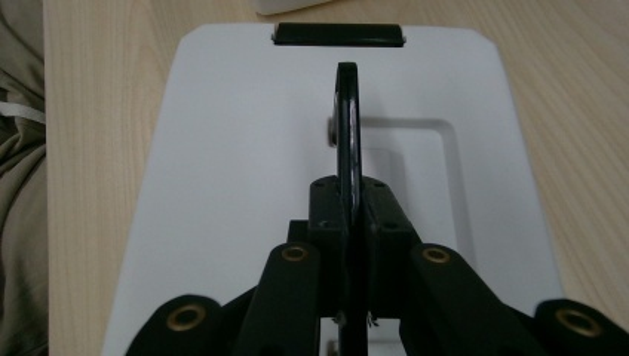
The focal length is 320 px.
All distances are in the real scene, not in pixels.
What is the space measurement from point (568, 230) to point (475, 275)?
14.9 centimetres

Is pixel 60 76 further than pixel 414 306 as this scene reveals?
Yes

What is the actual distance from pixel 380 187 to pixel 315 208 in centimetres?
2.5

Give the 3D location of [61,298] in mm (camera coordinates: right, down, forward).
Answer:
(-135, 65, 171)

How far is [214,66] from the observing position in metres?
0.187

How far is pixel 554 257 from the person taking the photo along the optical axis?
0.539 feet

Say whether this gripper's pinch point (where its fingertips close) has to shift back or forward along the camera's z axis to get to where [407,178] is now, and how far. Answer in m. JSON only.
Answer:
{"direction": "forward", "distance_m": 0.066}

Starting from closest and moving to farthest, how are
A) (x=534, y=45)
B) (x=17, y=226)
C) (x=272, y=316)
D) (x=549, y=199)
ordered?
(x=272, y=316) → (x=549, y=199) → (x=534, y=45) → (x=17, y=226)

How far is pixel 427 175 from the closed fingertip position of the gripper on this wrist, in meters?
0.086

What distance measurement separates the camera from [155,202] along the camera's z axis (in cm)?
16.3

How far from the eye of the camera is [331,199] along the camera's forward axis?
9.2 centimetres

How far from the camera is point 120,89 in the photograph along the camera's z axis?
8.29 inches

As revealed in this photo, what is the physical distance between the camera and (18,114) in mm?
315

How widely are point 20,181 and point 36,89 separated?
106 mm

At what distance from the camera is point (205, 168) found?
6.64 inches

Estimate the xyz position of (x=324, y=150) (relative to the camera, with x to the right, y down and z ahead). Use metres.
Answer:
(0.005, -0.015, 0.174)

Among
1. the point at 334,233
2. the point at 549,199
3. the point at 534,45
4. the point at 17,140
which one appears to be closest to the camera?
the point at 334,233

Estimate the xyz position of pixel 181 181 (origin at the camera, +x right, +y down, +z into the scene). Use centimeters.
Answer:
(-6.8, 0.2, 16.6)

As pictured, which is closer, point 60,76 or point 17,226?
point 60,76

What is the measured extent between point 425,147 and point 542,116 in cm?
7.5

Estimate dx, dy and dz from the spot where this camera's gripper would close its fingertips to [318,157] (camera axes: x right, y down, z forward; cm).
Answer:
(-0.7, -1.7, 6.1)

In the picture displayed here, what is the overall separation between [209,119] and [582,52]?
23.3 cm

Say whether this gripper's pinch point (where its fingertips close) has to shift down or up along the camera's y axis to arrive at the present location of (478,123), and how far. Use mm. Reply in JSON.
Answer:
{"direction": "up", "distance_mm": 38}

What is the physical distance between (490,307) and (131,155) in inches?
7.98

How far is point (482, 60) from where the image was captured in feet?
0.644

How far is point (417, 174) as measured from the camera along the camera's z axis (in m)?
0.179

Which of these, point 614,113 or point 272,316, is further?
point 614,113
